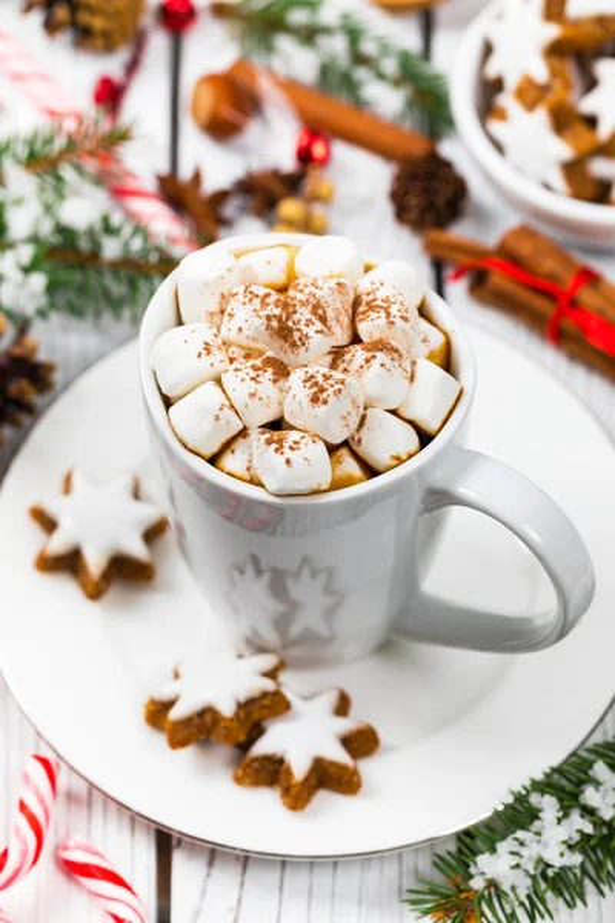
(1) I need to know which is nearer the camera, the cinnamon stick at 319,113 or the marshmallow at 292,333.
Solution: the marshmallow
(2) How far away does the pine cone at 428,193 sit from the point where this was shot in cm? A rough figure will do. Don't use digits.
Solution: sixty-one centimetres
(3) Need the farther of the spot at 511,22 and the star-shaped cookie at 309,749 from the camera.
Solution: the spot at 511,22
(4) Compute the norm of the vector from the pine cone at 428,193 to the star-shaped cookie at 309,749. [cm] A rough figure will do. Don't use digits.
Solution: twenty-three centimetres
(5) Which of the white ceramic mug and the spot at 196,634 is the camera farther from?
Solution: the spot at 196,634
